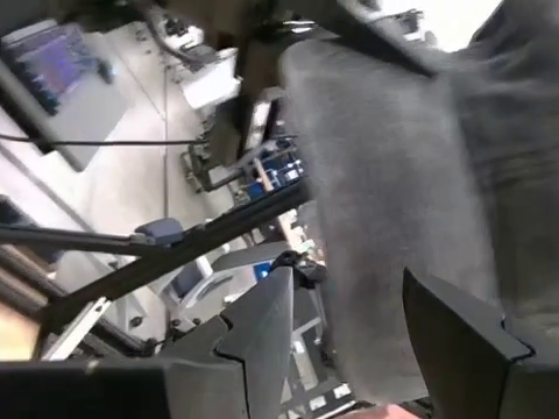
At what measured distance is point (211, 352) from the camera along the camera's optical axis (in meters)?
0.062

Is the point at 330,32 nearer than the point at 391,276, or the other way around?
the point at 391,276

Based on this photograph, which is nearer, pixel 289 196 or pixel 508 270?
pixel 508 270

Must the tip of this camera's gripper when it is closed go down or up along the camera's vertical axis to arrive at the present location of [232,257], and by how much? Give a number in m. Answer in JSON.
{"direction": "down", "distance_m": 0.279}

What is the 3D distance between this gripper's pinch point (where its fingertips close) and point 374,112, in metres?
0.078

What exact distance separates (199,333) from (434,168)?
4.70 inches

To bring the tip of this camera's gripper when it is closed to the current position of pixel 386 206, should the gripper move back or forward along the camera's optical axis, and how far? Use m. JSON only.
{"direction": "forward", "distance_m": 0.037}

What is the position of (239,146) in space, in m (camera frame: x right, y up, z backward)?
(-0.025, 0.041, -0.245)

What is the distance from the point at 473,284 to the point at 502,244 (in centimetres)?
2.4

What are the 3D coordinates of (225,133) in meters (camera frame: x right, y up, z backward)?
(-0.032, 0.045, -0.228)

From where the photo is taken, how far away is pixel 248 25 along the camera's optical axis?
182 millimetres

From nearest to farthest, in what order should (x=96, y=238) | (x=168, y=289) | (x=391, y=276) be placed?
(x=391, y=276) < (x=96, y=238) < (x=168, y=289)

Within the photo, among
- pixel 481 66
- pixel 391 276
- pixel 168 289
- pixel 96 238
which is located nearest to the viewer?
pixel 391 276

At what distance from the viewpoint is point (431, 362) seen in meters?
0.084

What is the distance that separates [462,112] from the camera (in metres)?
0.162

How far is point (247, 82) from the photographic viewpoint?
204 mm

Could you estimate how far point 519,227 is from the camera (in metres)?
0.153

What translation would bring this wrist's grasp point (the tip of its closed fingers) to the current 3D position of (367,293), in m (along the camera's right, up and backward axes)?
(0.014, -0.012, -0.035)

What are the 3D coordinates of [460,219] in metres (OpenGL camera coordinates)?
(0.075, -0.004, -0.149)

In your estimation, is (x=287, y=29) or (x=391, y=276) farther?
(x=287, y=29)

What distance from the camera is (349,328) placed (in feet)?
0.471

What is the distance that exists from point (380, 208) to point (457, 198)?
35 millimetres

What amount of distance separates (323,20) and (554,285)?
15.1 centimetres

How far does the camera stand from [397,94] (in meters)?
0.157

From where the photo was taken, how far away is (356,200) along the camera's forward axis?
146mm

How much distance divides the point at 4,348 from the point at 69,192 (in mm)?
2238

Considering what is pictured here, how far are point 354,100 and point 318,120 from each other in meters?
0.018
